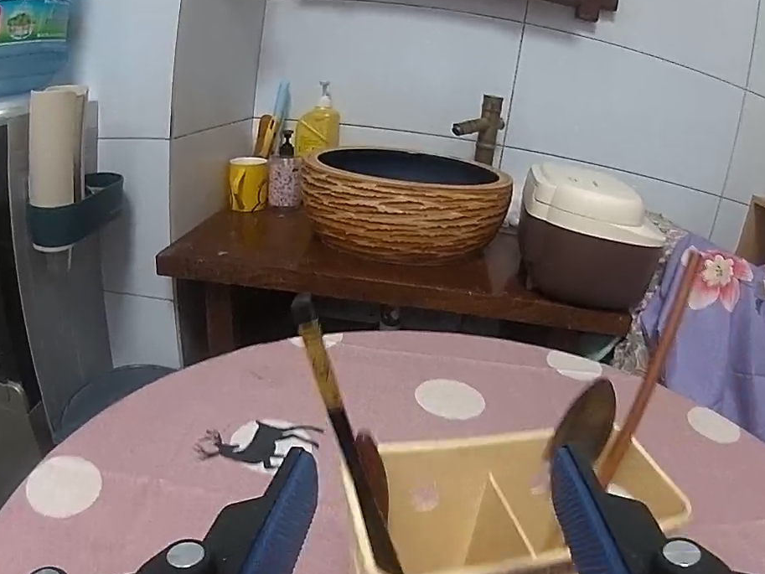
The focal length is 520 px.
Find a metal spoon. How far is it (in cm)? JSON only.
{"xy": [585, 419], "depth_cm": 22.8}
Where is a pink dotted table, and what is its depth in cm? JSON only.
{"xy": [124, 515], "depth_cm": 31.2}
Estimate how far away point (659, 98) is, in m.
1.067
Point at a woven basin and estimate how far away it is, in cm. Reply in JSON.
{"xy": [405, 208], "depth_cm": 76.2}
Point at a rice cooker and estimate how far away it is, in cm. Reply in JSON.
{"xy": [593, 241], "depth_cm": 71.5}
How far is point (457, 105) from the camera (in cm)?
109.2
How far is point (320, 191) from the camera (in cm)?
80.3
